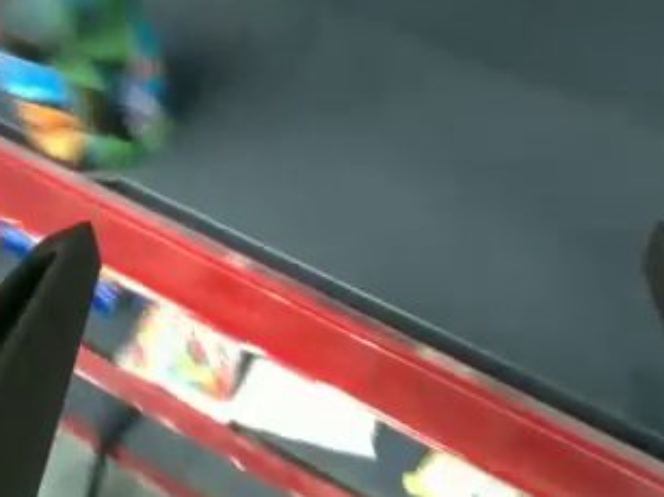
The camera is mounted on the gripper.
The spot at (273, 271) appears at a camera distance of 27.6 cm.
The distance between the lens and the spot at (582, 72) is 32.5 cm.
Between the spot at (481, 236) and the spot at (537, 9), the one that comes first in depth is the spot at (481, 236).
The distance from the camera to the spot at (297, 210) comes out to 29.0 cm.
The depth of the spot at (65, 102) is 26.6 cm.
The actual distance between the spot at (243, 489) and the spot at (65, 102) is close to 87.2 cm.
